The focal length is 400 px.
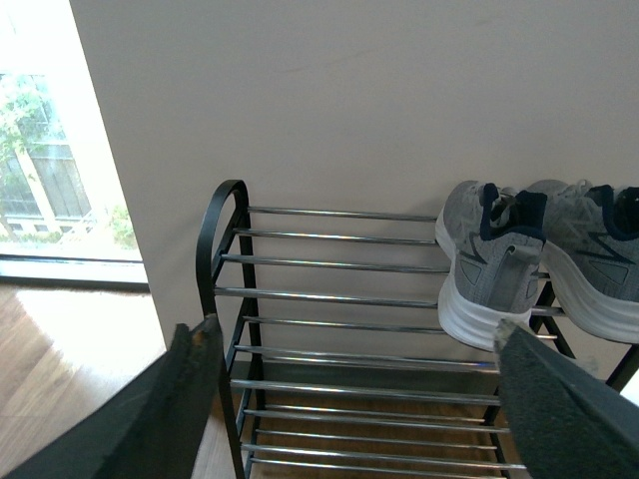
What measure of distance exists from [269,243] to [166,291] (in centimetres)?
21.0

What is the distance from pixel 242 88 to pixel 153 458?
1.593ft

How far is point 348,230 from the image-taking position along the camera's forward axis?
1.931ft

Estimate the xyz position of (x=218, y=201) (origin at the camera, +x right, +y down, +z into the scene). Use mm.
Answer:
(-102, -45, 403)

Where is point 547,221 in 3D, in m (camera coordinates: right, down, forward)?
(0.247, -0.026, 0.427)

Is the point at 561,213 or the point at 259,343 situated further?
the point at 259,343

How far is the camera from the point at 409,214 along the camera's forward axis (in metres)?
0.57

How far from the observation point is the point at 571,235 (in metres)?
0.38

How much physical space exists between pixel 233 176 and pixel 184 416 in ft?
1.65

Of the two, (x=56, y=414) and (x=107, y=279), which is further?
(x=107, y=279)

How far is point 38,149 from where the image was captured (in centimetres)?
127.2

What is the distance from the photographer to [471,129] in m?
0.50

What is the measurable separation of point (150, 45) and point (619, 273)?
531mm

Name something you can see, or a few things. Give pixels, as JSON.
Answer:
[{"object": "shoe rack", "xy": [222, 240]}]

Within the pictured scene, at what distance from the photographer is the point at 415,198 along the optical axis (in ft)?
1.83

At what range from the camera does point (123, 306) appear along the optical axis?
1188 millimetres

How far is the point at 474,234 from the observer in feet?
1.09

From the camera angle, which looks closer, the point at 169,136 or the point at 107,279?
the point at 169,136
